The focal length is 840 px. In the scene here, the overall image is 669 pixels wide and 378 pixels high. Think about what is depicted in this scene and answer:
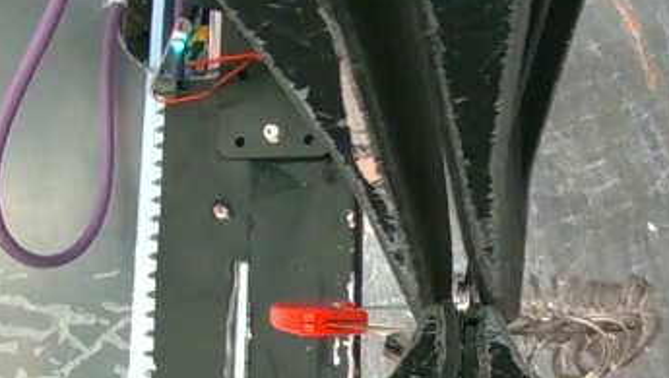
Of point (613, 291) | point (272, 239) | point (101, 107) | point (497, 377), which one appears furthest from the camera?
point (101, 107)

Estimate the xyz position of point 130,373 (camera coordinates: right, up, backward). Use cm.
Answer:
(-11.1, -10.3, -48.7)

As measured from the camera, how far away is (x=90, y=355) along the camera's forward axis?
496 millimetres

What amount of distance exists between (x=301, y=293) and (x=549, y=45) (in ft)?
1.096

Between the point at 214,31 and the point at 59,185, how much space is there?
0.419ft

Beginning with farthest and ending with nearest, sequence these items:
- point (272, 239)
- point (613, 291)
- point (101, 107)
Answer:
point (101, 107), point (272, 239), point (613, 291)

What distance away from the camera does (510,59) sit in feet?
0.383

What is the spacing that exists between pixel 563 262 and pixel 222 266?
191 millimetres

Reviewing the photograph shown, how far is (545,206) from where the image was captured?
451 mm

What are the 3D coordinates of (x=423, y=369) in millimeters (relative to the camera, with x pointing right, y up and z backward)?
(12, -24, -110)

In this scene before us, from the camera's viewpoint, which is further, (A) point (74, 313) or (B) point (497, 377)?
(A) point (74, 313)

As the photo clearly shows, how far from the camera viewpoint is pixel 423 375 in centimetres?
10.7

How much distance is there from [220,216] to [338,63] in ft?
1.234

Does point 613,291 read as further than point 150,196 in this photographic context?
No

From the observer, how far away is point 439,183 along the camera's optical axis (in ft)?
0.448

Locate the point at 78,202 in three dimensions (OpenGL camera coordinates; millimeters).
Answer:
(-146, -9, -518)

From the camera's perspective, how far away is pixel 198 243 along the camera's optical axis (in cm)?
49.2

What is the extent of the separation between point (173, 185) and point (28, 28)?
0.466 feet

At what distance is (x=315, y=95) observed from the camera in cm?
12.8

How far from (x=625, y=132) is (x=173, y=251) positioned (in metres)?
0.263

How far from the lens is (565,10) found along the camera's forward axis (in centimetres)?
15.7

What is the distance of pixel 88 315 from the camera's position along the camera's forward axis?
19.75 inches
